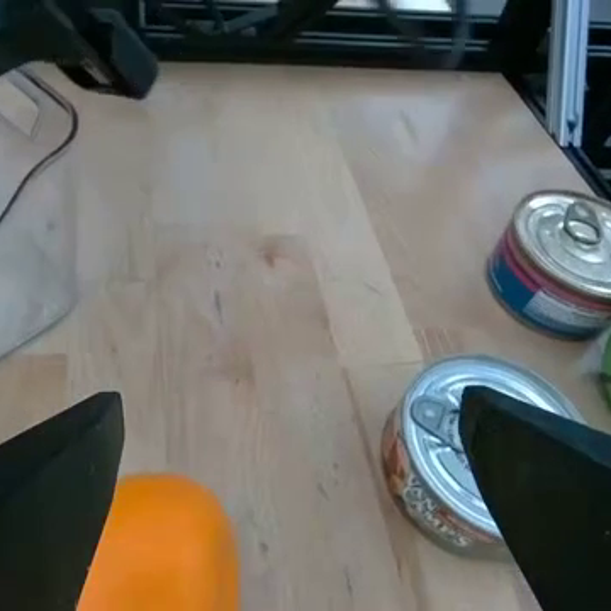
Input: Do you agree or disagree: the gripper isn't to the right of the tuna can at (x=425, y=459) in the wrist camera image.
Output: Agree
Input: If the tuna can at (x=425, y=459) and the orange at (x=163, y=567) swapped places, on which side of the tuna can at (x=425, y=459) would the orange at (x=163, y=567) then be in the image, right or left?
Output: Right
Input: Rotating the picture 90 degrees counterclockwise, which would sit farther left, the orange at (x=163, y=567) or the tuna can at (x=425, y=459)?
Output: The tuna can
